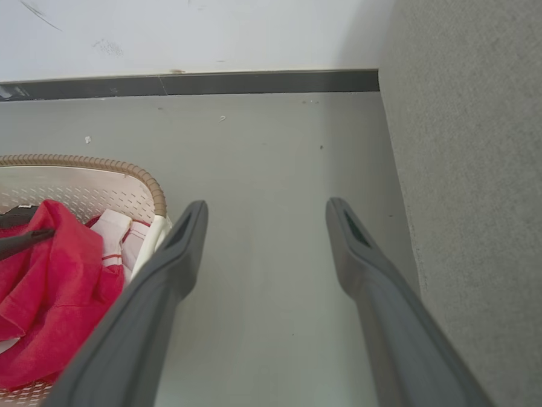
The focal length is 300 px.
In this image, the surface at (368, 94) is behind the surface at (469, 77) by roughly 33cm.
Looking at the surface at (260, 106) and the surface at (394, 175), the camera sits closer to the surface at (394, 175).
Of the surface at (98, 262) and the surface at (334, 301), nearest the camera position is the surface at (98, 262).
From the viewpoint of this photo, the surface at (70, 134) is 51cm away.
